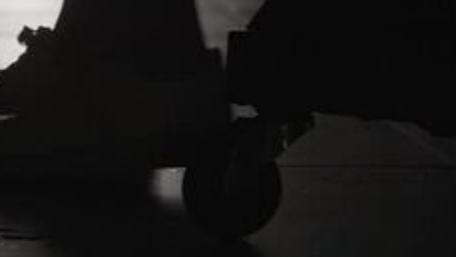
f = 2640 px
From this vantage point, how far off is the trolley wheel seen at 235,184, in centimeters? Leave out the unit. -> 216.6
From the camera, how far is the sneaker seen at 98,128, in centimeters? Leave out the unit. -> 238.9
